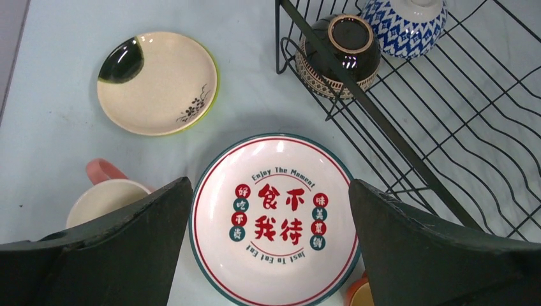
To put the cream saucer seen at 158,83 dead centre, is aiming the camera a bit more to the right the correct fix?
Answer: no
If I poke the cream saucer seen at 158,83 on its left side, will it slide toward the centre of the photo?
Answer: yes
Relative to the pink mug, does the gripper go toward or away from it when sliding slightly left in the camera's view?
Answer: toward
